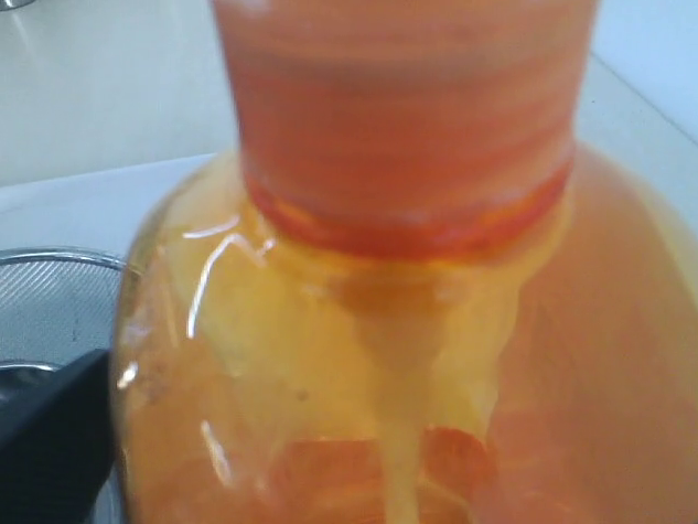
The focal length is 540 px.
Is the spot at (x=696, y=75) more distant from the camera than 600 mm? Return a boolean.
False
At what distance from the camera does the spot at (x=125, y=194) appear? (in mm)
405 mm
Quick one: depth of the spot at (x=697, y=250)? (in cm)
33.3 cm
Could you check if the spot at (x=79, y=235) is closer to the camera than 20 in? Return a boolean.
True
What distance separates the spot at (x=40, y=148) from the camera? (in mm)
457 mm
